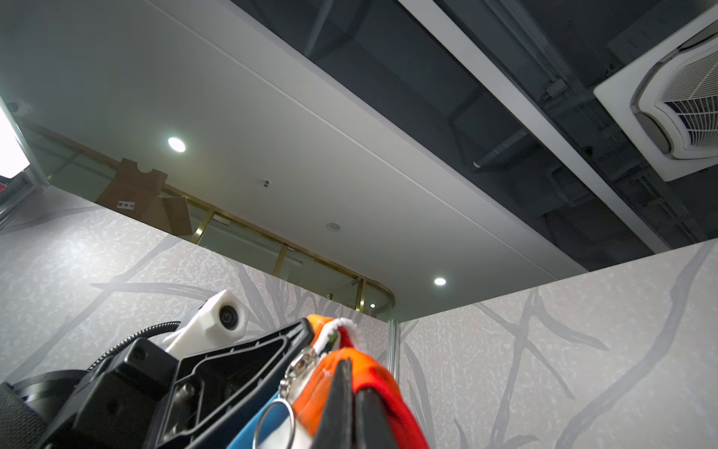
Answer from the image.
Query: What's the camera depth reading for the point at column 288, row 215? Give it in feet.
Result: 7.7 feet
Query: What's the camera depth reading for the point at column 565, row 199? Give it in feet.
Result: 6.9 feet
Query: What's the camera depth reading for the point at column 615, row 338? Give it in feet.
Result: 1.5 feet
Query: What's the camera depth reading for the point at column 406, row 133? Give it in feet.
Result: 5.4 feet
Query: What's the camera depth reading for the point at column 640, row 277? Give it in feet.
Result: 1.5 feet
Query: What's the camera depth reading for the point at column 573, row 345? Give it in feet.
Result: 1.6 feet
Query: Estimate how far from the lens the point at column 444, row 76 is. Give it in feet.
Result: 6.9 feet
Query: Calculate the distance from the point at column 444, row 76 to the point at column 565, row 199. Give it in feet.
Result: 4.6 feet
